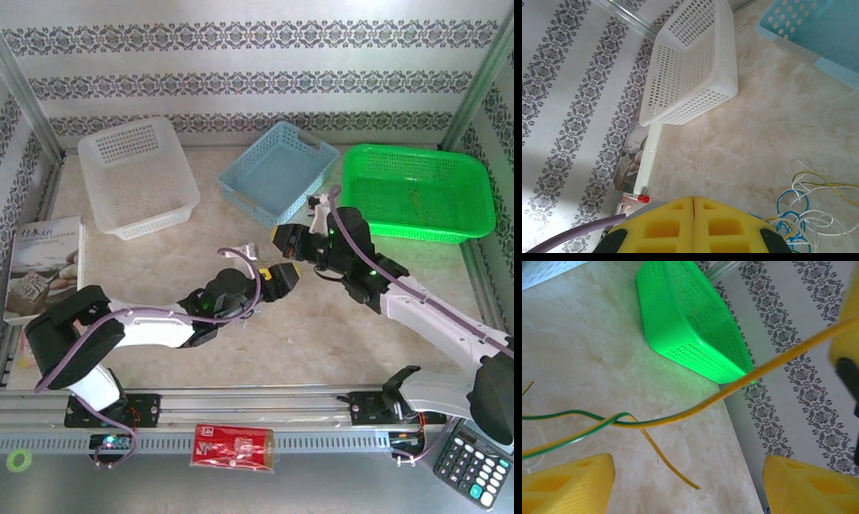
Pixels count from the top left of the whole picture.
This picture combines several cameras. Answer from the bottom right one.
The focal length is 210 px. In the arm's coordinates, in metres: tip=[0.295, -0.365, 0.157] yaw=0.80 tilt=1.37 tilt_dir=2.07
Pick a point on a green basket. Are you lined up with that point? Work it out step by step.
Green basket: at (679, 329)
Where the gripper would land if lowered straight down: (532, 508)
Error right in the picture ≈ 0.051 m
Error up in the picture ≈ 0.235 m
Picture right, in the arm's axes = (cos(yaw), sin(yaw)) = (cos(0.80), sin(0.80)) = (0.697, 0.717)
Picture up, in the arm's axes = (-sin(yaw), cos(yaw)) = (-0.717, 0.697)
Move = error right × picture right + error up × picture up = 0.051 × (0.697, 0.717) + 0.235 × (-0.717, 0.697) = (-0.133, 0.200) m
New position = tip + move = (0.295, -0.365) + (-0.133, 0.200) = (0.162, -0.165) m
Distance to move = √((-0.133)² + 0.200²) = 0.240 m
Lined up (within 0.02 m)? 0.240 ≥ 0.02, so no
